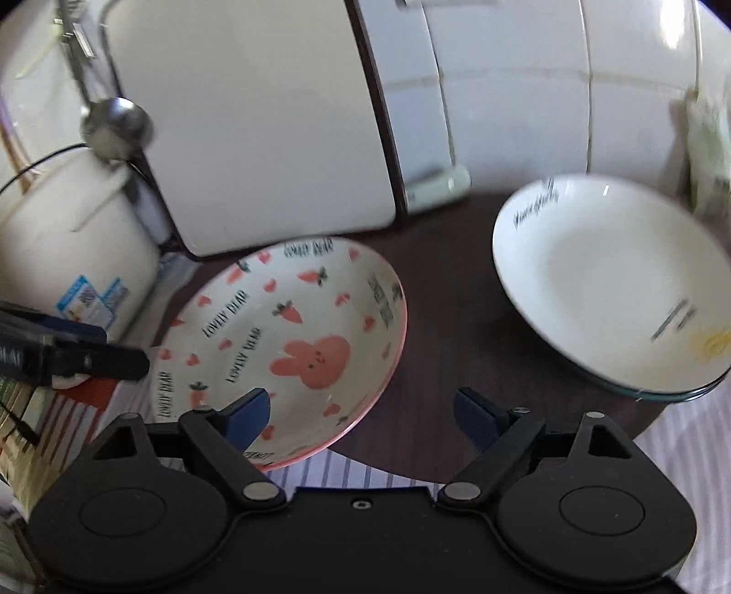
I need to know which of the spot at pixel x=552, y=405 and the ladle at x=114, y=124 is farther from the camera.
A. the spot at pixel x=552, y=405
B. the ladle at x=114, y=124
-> B.
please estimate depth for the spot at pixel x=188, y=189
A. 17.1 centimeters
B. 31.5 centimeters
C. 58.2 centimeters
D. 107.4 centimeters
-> B.
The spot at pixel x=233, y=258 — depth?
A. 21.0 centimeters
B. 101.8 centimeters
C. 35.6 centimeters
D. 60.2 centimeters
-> C.
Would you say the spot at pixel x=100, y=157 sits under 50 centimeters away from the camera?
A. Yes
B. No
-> A.
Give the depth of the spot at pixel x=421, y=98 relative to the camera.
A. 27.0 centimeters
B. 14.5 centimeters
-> A.
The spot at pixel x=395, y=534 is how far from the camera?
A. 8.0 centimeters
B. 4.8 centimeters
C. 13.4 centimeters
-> B.
